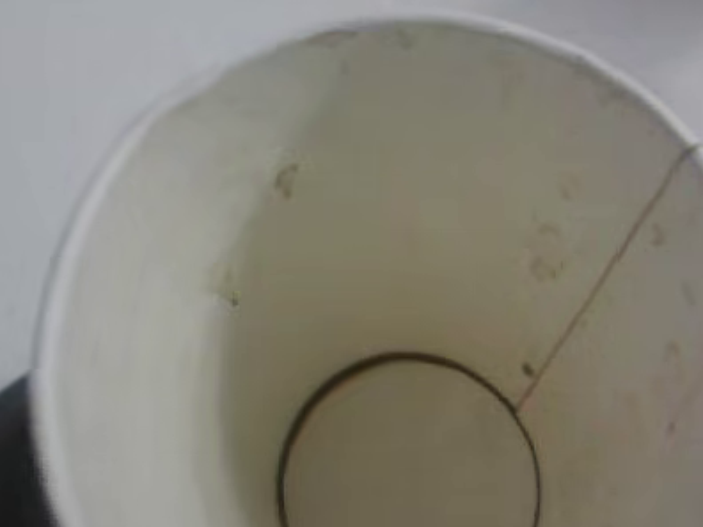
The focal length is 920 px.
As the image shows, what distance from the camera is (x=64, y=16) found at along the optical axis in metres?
0.259

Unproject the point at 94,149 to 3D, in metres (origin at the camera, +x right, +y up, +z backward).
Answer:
(-0.065, 0.029, -0.237)

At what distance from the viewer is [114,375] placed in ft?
0.332

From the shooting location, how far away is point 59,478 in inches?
3.32

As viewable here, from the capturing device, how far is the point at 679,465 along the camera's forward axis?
10.5 centimetres

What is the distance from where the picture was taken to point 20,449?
98 mm

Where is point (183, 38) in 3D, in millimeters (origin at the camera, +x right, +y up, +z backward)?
(-47, 64, -259)

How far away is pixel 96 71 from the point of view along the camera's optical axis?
25.2 cm

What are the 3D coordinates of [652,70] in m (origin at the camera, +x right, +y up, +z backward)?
(0.088, 0.056, -0.261)

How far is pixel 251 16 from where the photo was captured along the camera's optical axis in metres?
0.262

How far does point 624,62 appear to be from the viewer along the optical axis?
26.2cm

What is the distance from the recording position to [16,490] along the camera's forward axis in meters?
0.097
